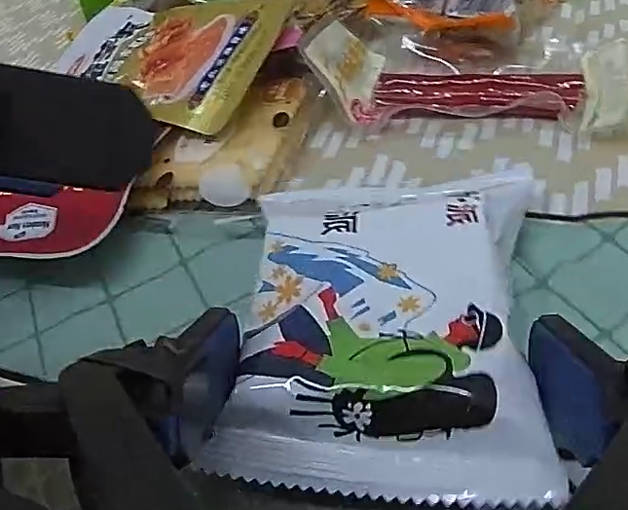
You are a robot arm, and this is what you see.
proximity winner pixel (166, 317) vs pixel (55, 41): Pixel (166, 317)
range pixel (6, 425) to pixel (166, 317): 126 millimetres
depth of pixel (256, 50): 258 millimetres
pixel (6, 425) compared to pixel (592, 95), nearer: Pixel (6, 425)
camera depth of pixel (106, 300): 223 millimetres
